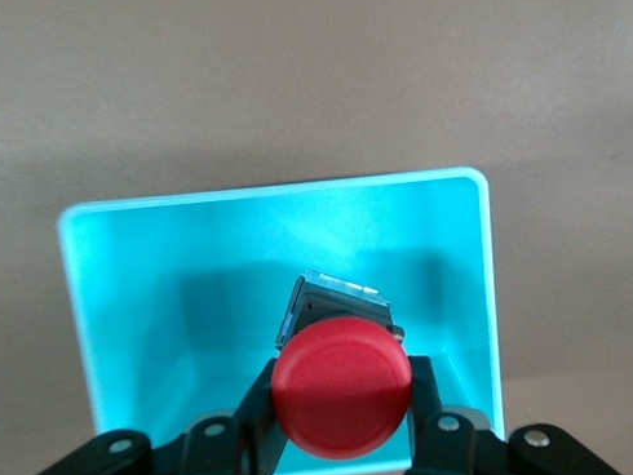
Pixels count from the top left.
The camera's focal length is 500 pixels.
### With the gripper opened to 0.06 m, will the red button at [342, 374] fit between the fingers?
yes

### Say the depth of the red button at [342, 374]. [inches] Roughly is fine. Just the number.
5

